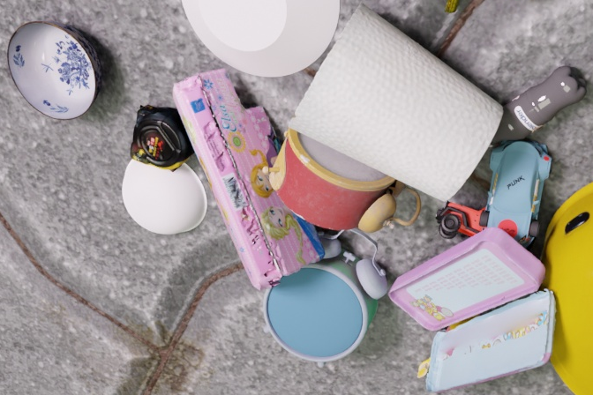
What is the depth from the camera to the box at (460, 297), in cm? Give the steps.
Opposite edges: (414, 319), (545, 266)
Physical span across the view ≈ 14.3 cm
Apparent span = √((545 - 414)² + (319 - 266)²) = 141 px
Focal length ≈ 810 px
Distance = focal length · physical span / apparent span = 810 · 14.3 / 141 = 82.1 cm
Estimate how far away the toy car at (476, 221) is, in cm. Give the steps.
Opposite edges: (436, 217), (536, 237)
Physical span across the view ≈ 10.3 cm
Apparent span = √((536 - 436)² + (237 - 217)²) = 102 px
Distance = focal length · physical span / apparent span = 810 · 10.3 / 102 = 81.8 cm
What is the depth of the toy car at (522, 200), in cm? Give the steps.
Opposite edges: (538, 142), (517, 240)
Physical span across the view ≈ 9.6 cm
Apparent span = √((538 - 517)² + (240 - 142)²) = 100 px
Distance = focal length · physical span / apparent span = 810 · 9.6 / 100 = 77.8 cm
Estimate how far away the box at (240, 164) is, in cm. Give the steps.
Opposite edges: (205, 71), (290, 274)
Physical span across the view ≈ 23.0 cm
Apparent span = √((290 - 205)² + (274 - 71)²) = 220 px
Distance = focal length · physical span / apparent span = 810 · 23.0 / 220 = 84.7 cm
